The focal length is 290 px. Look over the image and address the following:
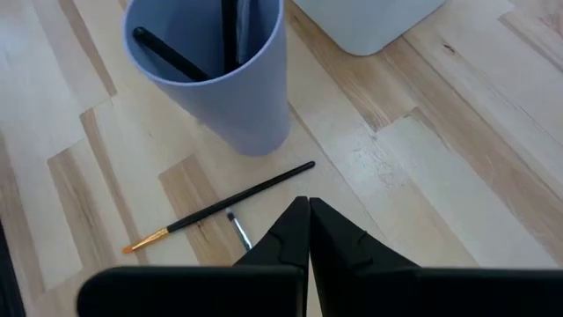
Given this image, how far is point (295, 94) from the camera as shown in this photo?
0.258 metres

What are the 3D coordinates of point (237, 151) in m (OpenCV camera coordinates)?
(-0.037, -0.007, 0.241)

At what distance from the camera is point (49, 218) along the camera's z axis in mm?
250

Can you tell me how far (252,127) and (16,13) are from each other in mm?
353

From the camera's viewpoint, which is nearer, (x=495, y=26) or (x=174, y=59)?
(x=174, y=59)

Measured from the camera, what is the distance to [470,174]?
0.727ft

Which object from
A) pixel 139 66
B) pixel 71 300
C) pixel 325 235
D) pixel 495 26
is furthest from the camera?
pixel 495 26

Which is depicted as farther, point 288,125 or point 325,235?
point 288,125

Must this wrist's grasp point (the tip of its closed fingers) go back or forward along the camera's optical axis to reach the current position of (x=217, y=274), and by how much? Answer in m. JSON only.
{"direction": "back", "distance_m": 0.075}

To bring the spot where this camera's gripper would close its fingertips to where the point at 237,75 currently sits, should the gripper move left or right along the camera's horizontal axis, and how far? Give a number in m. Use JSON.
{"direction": "left", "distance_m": 0.030}

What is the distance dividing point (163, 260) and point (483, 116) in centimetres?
28.7

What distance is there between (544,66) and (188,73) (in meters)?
0.288

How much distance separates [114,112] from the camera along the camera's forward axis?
274 millimetres

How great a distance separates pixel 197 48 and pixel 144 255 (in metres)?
0.168

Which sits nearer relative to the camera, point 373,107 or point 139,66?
point 139,66

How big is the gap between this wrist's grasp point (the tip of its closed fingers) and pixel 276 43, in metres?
0.074

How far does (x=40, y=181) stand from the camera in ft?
0.856

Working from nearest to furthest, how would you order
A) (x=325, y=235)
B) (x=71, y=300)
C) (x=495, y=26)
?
(x=325, y=235)
(x=71, y=300)
(x=495, y=26)

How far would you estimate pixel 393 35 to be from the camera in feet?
0.863

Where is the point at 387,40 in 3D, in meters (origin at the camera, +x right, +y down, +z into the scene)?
(0.098, -0.110, 0.262)

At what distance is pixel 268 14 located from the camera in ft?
0.508

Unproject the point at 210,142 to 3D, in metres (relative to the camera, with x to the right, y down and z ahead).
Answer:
(-0.063, -0.016, 0.254)

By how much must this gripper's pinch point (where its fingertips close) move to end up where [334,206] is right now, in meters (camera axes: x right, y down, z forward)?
(0.032, 0.019, 0.117)

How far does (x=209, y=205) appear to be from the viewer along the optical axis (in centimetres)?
23.8

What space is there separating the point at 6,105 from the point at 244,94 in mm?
305

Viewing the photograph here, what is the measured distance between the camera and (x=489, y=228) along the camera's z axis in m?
0.209
